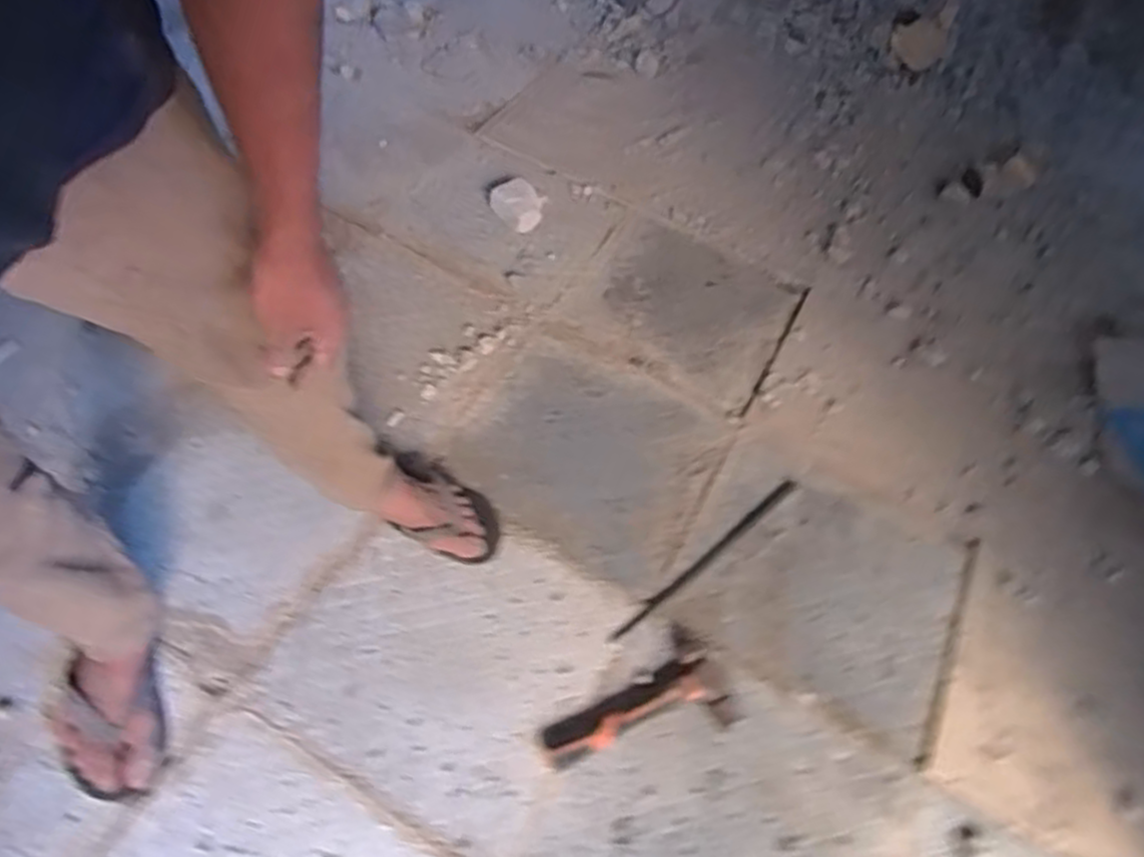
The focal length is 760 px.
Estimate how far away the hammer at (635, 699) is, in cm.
98.4
